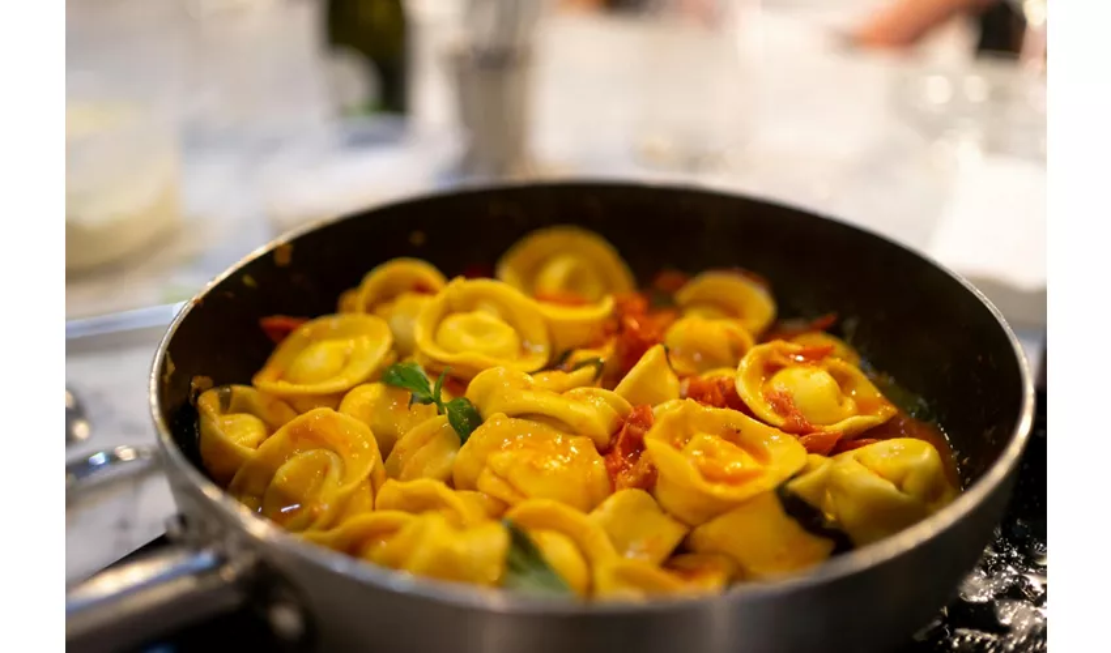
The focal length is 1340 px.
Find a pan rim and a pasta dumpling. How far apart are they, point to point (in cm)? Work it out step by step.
Pan rim: at (586, 610), depth ≈ 35.2 cm
Pasta dumpling: at (876, 487), depth ≈ 43.0 cm
Difference across the image ≈ 9.7 cm
Depth difference = 43.0 - 35.2 = 7.8 cm
Total distance = sqrt(difference across the image^2 + depth difference^2) = sqrt(9.7^2 + 7.8^2) = 12.4 cm
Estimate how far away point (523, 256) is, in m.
0.59
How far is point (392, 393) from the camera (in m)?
0.49
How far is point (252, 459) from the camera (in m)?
0.46
